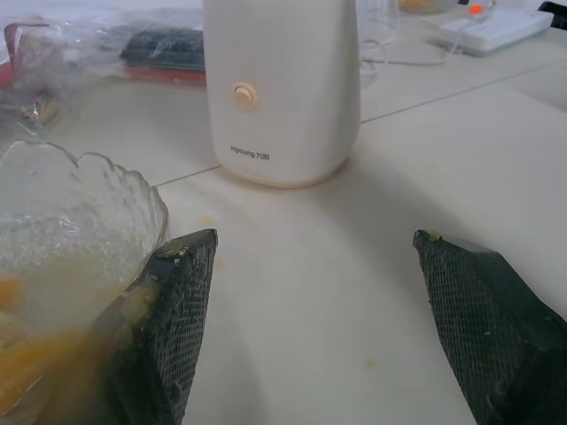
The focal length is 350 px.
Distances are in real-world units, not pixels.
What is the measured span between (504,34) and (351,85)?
40.7cm

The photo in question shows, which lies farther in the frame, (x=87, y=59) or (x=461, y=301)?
(x=87, y=59)

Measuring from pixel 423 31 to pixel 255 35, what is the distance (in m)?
0.514

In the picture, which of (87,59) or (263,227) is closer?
(263,227)

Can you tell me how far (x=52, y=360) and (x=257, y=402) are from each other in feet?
0.349

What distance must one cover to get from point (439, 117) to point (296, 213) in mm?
222

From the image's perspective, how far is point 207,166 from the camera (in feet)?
1.096

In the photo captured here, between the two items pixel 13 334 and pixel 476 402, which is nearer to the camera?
pixel 476 402

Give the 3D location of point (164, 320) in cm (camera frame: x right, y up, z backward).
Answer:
(-2.1, -1.9, -6.3)

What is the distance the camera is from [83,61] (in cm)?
46.3

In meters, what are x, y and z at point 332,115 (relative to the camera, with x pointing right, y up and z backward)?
(0.039, 0.076, -0.269)

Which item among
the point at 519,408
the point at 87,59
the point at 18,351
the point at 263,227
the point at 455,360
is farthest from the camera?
the point at 87,59

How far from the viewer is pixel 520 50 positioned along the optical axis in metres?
0.529

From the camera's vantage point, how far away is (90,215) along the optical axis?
236 mm

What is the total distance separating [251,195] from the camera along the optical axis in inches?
11.74

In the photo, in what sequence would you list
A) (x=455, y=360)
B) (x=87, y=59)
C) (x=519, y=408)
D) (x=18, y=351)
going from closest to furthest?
(x=519, y=408)
(x=455, y=360)
(x=18, y=351)
(x=87, y=59)

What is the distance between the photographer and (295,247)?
0.248 m

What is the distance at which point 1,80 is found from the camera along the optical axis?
1.296ft

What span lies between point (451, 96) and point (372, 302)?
0.329m

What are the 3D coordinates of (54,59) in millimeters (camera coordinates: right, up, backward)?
(-288, 196, -434)

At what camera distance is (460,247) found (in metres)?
0.082

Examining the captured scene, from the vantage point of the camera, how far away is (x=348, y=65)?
10.21 inches

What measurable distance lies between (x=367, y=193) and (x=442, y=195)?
6.1 centimetres
